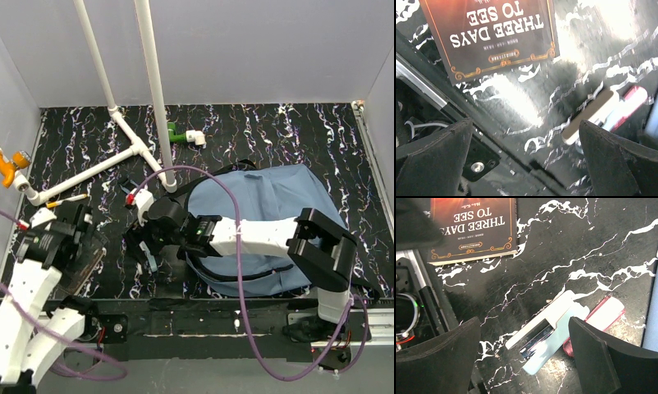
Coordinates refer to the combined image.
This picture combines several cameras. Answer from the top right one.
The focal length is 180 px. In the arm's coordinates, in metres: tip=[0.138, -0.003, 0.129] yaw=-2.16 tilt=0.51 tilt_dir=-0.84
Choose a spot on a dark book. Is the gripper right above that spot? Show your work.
Dark book: at (487, 33)
Spot straight below the gripper: (514, 84)
Gap right in the picture: about -0.032 m
Gap up in the picture: about 0.068 m
Picture right, in the arm's axes = (cos(yaw), sin(yaw)) = (cos(-2.16), sin(-2.16)) = (-0.556, -0.831)
Picture up, in the arm's axes = (-sin(yaw), cos(yaw)) = (0.831, -0.556)
Move = gap right * picture right + gap up * picture up = -0.032 * (-0.556, -0.831) + 0.068 * (0.831, -0.556) = (0.074, -0.011) m
Goal = tip + move = (0.138, -0.003) + (0.074, -0.011) = (0.212, -0.014) m
Distance to move = sqrt(0.074^2 + (-0.011)^2) = 0.075 m
Lined up (within 0.02 m)? 0.075 >= 0.02, so no
